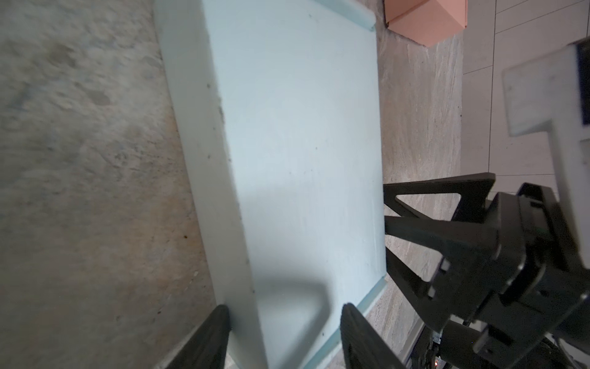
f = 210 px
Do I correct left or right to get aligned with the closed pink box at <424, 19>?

right

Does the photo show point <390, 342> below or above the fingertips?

below

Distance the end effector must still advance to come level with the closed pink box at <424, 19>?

~7.9 in

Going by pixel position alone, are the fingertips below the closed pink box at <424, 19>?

yes

